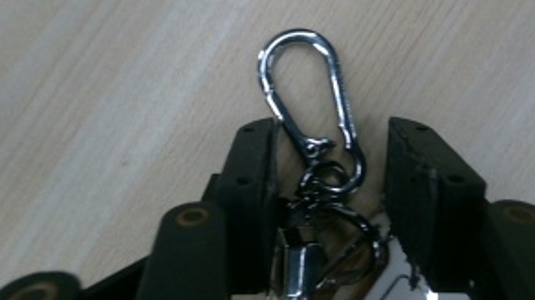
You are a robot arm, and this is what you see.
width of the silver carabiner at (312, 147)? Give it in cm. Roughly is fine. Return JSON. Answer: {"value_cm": 2}
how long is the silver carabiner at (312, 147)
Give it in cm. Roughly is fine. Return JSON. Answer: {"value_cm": 5}
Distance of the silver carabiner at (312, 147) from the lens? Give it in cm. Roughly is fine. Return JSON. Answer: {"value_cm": 11}
